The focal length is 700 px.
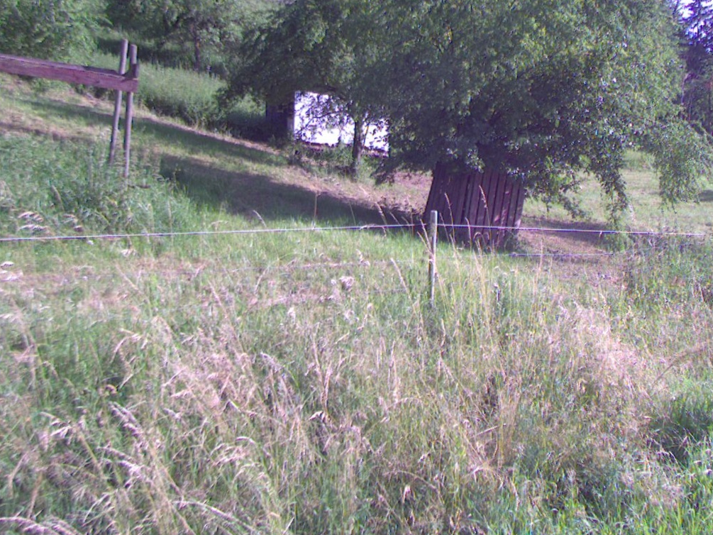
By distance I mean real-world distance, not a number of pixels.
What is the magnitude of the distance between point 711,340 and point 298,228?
5.48 m

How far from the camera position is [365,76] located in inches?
462

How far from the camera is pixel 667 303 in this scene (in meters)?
7.70

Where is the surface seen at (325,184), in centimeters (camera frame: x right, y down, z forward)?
(-71, -188, 1647)

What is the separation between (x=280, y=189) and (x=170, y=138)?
460cm

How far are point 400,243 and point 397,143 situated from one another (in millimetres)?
3502

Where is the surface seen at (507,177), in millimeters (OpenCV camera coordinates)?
(2771, -1584, 12614)

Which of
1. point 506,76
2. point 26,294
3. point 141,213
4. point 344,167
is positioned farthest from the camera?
point 344,167

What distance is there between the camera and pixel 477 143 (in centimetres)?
1170

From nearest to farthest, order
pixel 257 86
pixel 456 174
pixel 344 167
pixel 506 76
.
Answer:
pixel 506 76 < pixel 456 174 < pixel 257 86 < pixel 344 167

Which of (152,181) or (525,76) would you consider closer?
(152,181)

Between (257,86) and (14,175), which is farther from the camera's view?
(257,86)

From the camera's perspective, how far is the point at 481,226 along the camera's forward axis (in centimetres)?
1280

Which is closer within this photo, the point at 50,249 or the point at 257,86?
the point at 50,249

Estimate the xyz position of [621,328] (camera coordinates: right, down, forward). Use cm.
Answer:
(252, 56, 656)

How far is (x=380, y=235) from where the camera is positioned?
10992mm

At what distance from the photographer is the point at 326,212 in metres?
11.8

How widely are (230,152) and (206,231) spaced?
9.53 meters

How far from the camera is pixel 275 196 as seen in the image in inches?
497

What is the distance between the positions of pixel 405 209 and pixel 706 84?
67.5 meters

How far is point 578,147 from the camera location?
1319 cm

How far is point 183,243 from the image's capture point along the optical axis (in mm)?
7912

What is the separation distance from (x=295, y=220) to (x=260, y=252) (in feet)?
7.60
